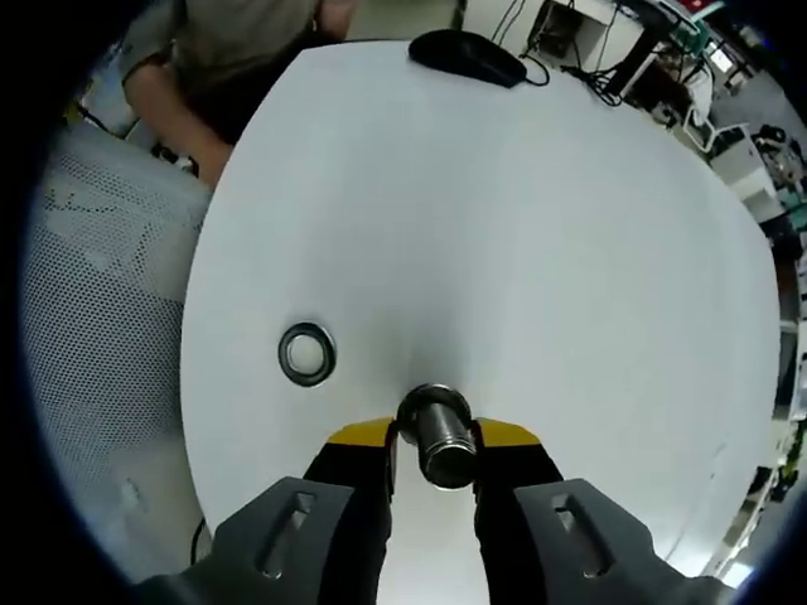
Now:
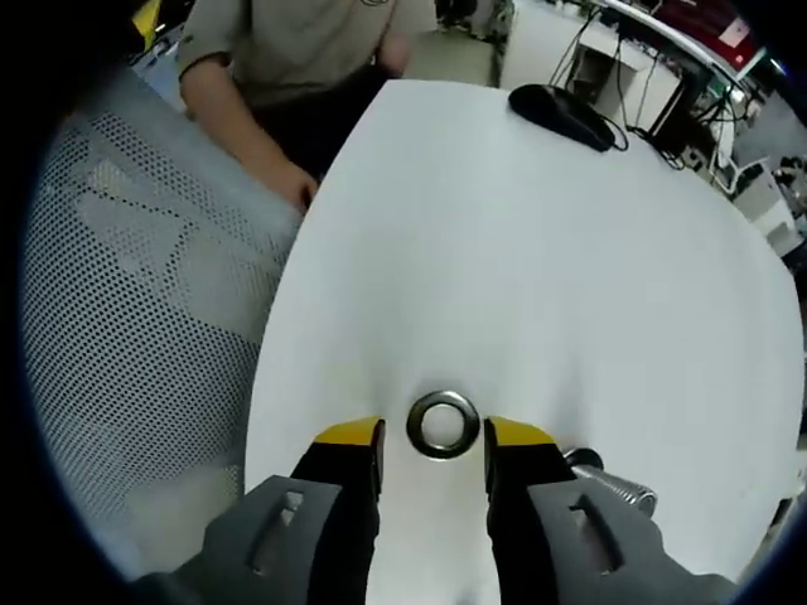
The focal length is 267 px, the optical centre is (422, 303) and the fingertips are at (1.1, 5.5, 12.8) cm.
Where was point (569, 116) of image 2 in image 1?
[472, 57]
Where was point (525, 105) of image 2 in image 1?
[426, 52]
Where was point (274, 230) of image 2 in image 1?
[192, 208]
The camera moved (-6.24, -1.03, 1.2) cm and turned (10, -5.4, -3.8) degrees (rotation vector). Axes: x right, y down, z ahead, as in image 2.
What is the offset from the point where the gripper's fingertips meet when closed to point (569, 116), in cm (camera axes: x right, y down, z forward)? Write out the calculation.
Same point in image 1: (472, 57)
Lens distortion: too large to triangulate
Estimated depth ≈ 17.3 cm
Right of the camera ≈ 13.6 cm
Down from the camera ≈ -17.3 cm
From the fingertips = (right, down, depth) - fingertips = (13.6, -17.3, 17.3) - (1.1, 5.5, 12.8) = (12.5, -22.8, 4.5) cm
If I closed now, would that point be between the fingertips? no
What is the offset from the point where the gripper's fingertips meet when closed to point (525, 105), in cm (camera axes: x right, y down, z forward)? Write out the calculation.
Same point in image 1: (426, 52)
Lens distortion: too large to triangulate
Estimated depth ≈ 18.9 cm
Right of the camera ≈ 9.9 cm
Down from the camera ≈ -19.0 cm
From the fingertips = (right, down, depth) - fingertips = (9.9, -19.0, 18.9) - (1.1, 5.5, 12.8) = (8.8, -24.5, 6.1) cm
If I closed now, would that point be between the fingertips? no
